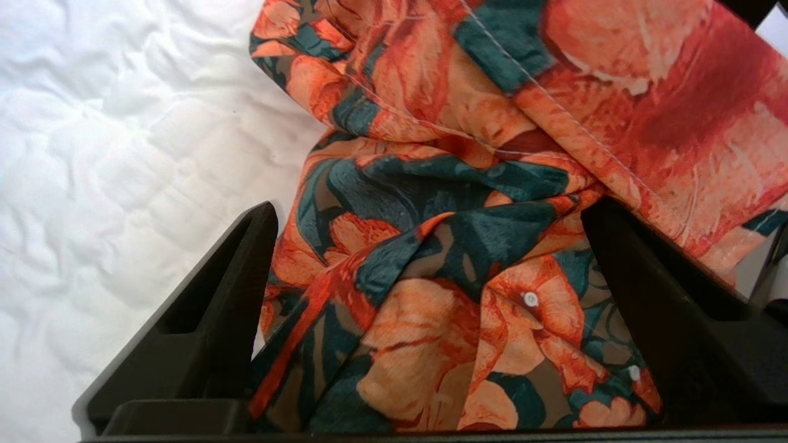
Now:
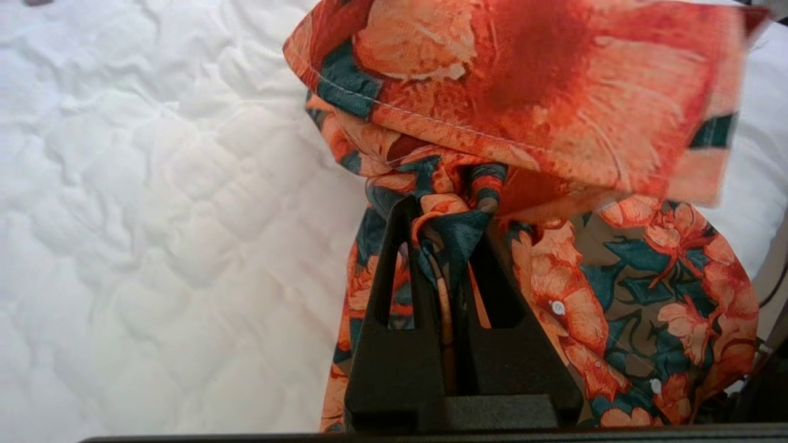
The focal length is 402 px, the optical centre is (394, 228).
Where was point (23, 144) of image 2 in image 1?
out of view
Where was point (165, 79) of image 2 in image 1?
[83, 73]
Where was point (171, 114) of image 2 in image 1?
[94, 113]
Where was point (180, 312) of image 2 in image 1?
[121, 335]
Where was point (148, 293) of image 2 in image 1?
[82, 317]
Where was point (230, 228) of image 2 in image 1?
[170, 238]
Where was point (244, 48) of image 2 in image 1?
[171, 32]
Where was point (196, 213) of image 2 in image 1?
[130, 224]
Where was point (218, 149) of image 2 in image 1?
[150, 151]
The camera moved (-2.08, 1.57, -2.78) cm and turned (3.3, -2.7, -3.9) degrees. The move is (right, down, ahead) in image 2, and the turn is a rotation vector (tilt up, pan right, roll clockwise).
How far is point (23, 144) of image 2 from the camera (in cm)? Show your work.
Same point in image 1: out of view, so can't triangulate
Depth ≈ 39.5 cm
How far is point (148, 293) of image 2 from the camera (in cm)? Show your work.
Same point in image 1: (82, 317)
Lens distortion: small
Without the rotation = (82, 317) rotated by (-3.3, 2.7, 3.9) degrees = (102, 318)
Shift in x = 102 - 148 = -46 px
Pixels from centre = 102 - 394 = -292 px
Depth = (focal length × move right - pixels from centre × move ahead) / shift = (402 × (-2.08) - (-292) × (-2.78)) / (-46) = (-836.16 - 811.76) / (-46) = -1647.92 / (-46) = 35.8 cm
